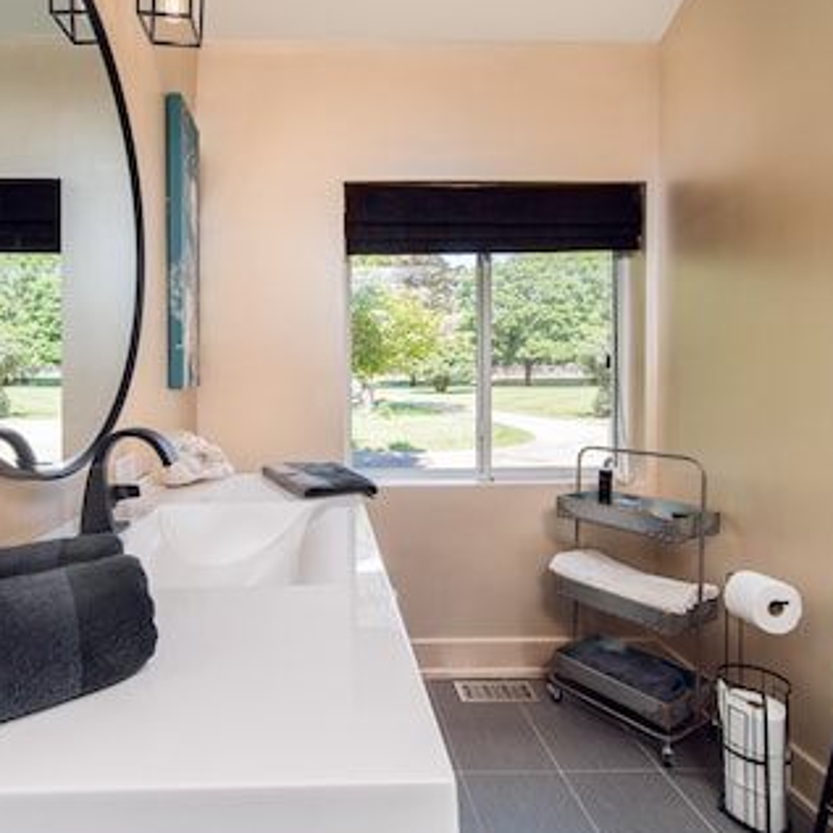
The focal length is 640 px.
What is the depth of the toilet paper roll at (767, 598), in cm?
161.3
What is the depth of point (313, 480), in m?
1.592
